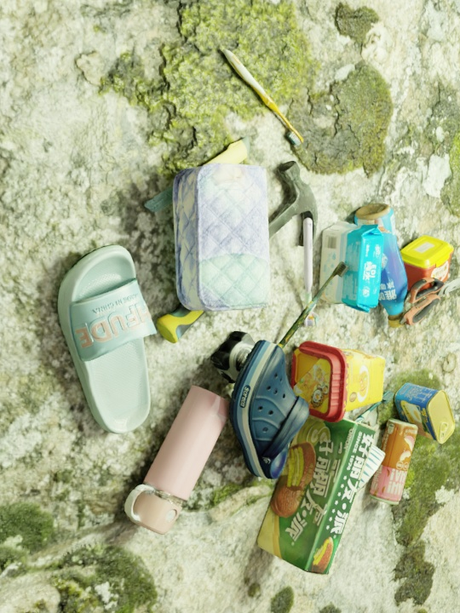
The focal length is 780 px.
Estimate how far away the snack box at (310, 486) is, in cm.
123.7
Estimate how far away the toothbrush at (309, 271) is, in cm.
119.1
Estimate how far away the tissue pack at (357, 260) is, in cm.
124.0
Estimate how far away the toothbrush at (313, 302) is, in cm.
120.0
